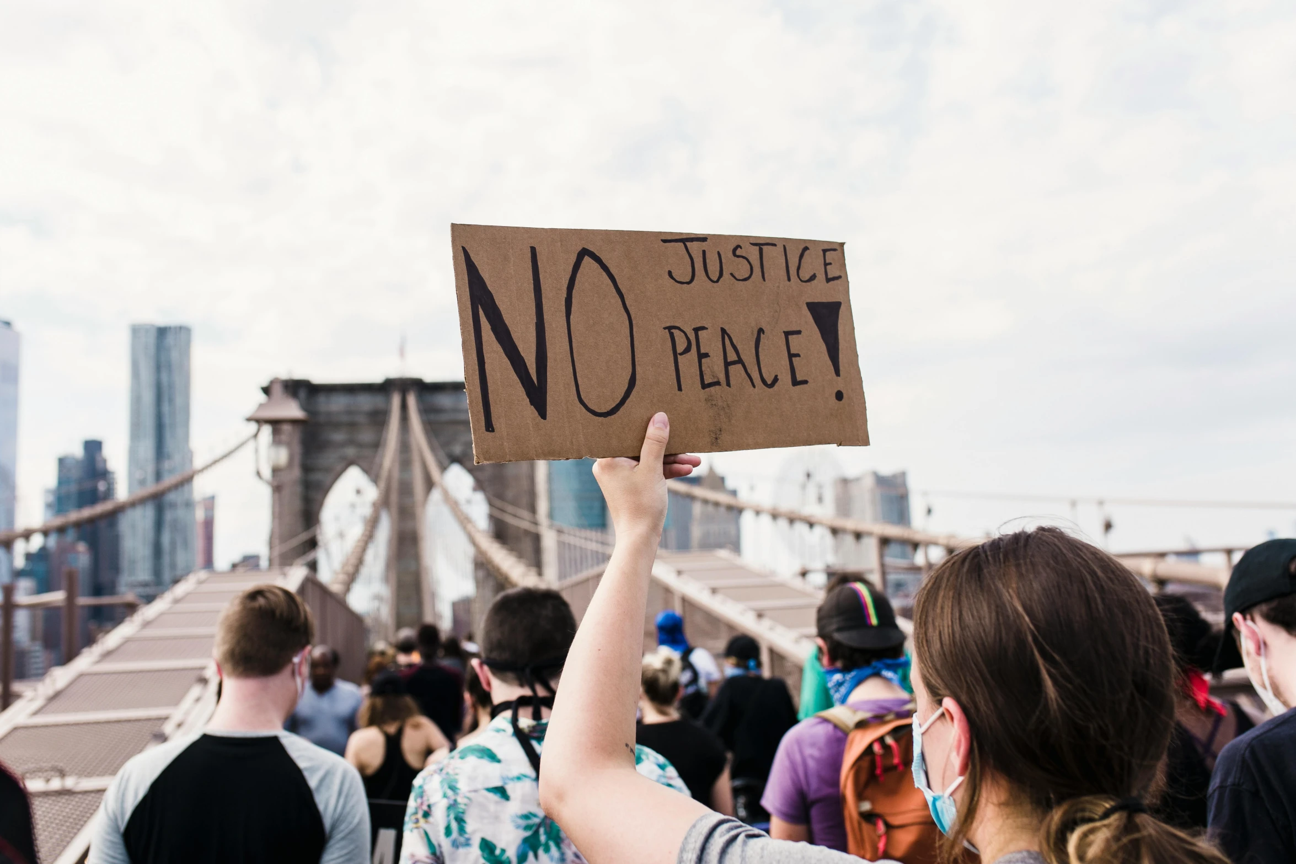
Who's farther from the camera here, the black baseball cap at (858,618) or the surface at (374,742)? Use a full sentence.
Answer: As for the black baseball cap at (858,618) and the surface at (374,742), the farther away is the surface at (374,742).
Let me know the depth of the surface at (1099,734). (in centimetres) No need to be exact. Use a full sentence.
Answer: Looking through the camera, the surface at (1099,734) is about 192 cm away.
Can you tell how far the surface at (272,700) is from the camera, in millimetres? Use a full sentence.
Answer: The distance between the lens and the surface at (272,700) is 2499 mm.
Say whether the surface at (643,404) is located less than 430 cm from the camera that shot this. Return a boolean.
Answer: True
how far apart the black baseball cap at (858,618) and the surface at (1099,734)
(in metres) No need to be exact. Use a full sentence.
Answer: A string stretched from the black baseball cap at (858,618) to the surface at (1099,734) would measure 0.79 m.
